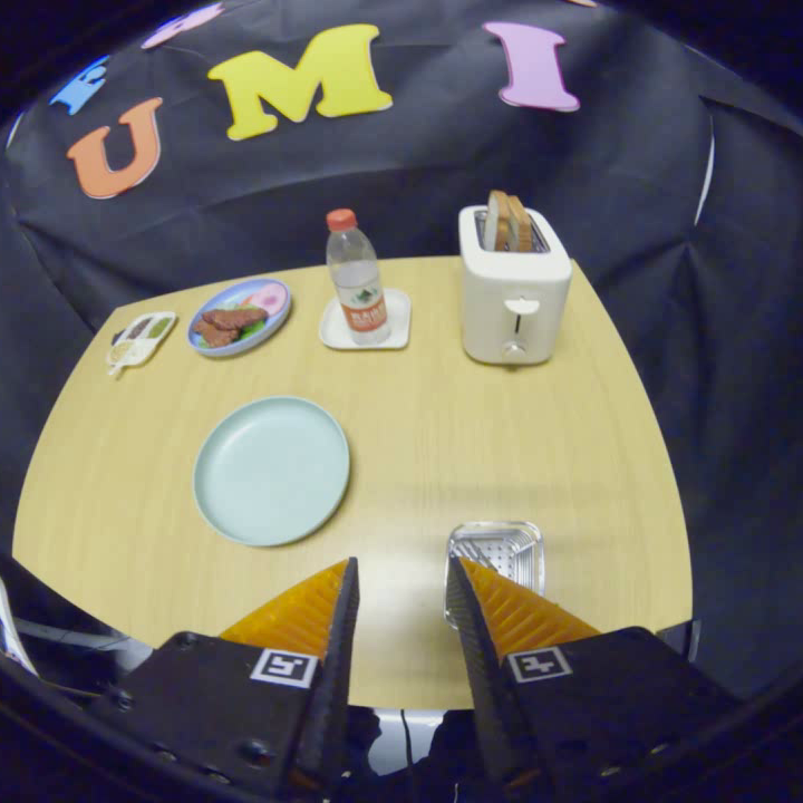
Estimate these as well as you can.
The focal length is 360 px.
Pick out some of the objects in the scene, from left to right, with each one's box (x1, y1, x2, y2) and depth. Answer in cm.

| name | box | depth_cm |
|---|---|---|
| white divided dish | [107, 311, 176, 376] | 58.1 |
| blue oval plate | [187, 278, 291, 357] | 60.8 |
| light blue plate | [193, 396, 350, 546] | 41.2 |
| brown meat piece | [203, 307, 268, 331] | 55.8 |
| white divided dish | [319, 288, 412, 350] | 54.9 |
| plastic water bottle | [327, 209, 390, 346] | 38.9 |
| silver foil tray | [447, 521, 545, 596] | 32.5 |
| white toaster | [458, 205, 572, 365] | 36.4 |
| bread slice | [482, 190, 512, 251] | 37.0 |
| bread slice | [507, 195, 533, 253] | 35.6 |

